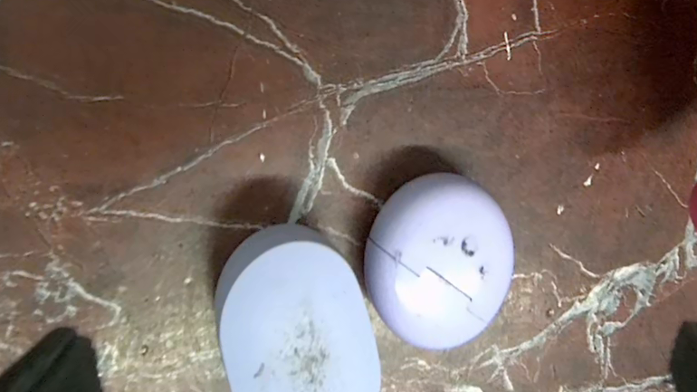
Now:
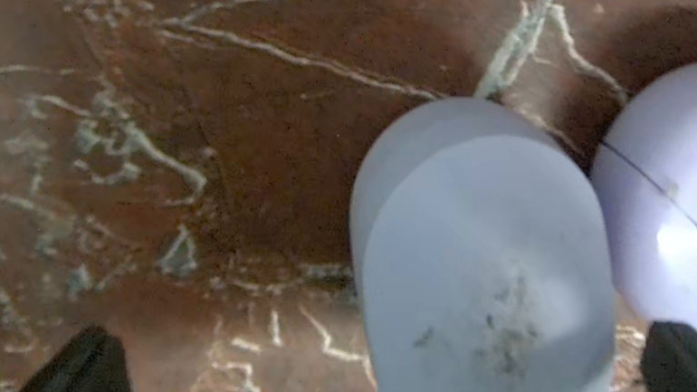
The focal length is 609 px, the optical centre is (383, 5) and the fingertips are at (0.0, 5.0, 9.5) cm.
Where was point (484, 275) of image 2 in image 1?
[289, 325]
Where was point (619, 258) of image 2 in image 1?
[380, 304]
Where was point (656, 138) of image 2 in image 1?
[389, 227]
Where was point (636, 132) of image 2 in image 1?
[380, 226]
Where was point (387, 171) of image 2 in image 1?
[229, 277]
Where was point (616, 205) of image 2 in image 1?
[373, 272]
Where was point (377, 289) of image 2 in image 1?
[228, 346]
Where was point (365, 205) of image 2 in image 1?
[219, 302]
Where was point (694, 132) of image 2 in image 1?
[408, 220]
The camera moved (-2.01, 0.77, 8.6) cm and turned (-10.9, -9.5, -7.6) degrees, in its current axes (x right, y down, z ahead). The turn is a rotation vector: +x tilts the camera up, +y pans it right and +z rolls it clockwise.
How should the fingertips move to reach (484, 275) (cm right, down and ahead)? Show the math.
In image 1: (289, 325)
Lens distortion: small
Without the rotation = (289, 325) rotated by (10.9, 9.5, 7.6) degrees = (363, 178)
Disparity in x = 363 - 484 = -121 px
Pixels from centre = 363 - 383 = -20 px
Depth = (focal length · move right - pixels from centre · move ahead) / disparity = (609 · (-2.01) - (-20) · 8.6) / (-121) = (-1224.09 - (-172)) / (-121) = -1052.09 / (-121) = 8.7 cm
Right of the camera ≈ 1.4 cm
Down from the camera ≈ 3.6 cm
Offset = (right, down, depth) - fingertips = (1.4, 3.6, 8.7) - (0.0, 5.0, 9.5) = (1.4, -1.4, -0.8) cm
Between the fingers? maybe
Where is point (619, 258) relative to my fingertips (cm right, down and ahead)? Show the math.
In image 1: (380, 304)
Lens distortion: small
Without the rotation = (380, 304) rotated by (10.9, 9.5, 7.6) degrees = (449, 177)
Disparity in x = 449 - 619 = -170 px
Pixels from centre = 449 - 383 = 66 px
Depth = (focal length · move right - pixels from centre · move ahead) / disparity = (609 · (-2.01) - 66 · 8.6) / (-170) = (-1224.09 - 567.6) / (-170) = -1791.69 / (-170) = 10.5 cm
Right of the camera ≈ 4.1 cm
Down from the camera ≈ 4.1 cm
Offset = (right, down, depth) - fingertips = (4.1, 4.1, 10.5) - (0.0, 5.0, 9.5) = (4.1, -0.9, 1.0) cm
Between the fingers? maybe
